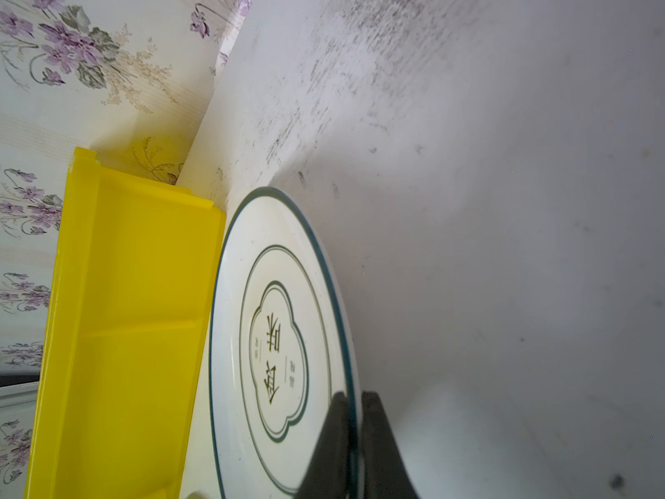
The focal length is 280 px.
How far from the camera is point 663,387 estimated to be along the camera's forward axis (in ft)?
0.201

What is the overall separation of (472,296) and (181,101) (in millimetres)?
381

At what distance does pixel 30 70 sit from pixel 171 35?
137mm

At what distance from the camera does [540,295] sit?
8.1 cm

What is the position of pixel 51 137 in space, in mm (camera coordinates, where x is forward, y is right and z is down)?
(346, -321, -120)

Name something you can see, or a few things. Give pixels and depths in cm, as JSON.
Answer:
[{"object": "bin", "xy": [129, 302], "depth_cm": 21.0}]

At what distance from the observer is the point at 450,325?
0.328ft

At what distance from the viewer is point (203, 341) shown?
257 millimetres

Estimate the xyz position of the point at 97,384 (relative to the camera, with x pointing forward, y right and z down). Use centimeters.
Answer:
(20.7, -16.2, 8.8)

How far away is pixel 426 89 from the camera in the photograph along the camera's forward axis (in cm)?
11.6

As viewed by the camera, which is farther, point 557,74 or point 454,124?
point 454,124

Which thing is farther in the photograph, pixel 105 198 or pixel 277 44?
pixel 277 44

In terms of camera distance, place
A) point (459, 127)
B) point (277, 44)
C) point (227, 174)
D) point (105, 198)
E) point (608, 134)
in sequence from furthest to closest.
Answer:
point (227, 174) > point (277, 44) > point (105, 198) > point (459, 127) > point (608, 134)

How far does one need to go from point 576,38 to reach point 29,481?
348 mm

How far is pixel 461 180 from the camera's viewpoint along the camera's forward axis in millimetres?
102

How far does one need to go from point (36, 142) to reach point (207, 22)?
9.42 inches

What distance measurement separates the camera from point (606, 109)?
7.3 centimetres

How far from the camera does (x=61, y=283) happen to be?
0.180 metres
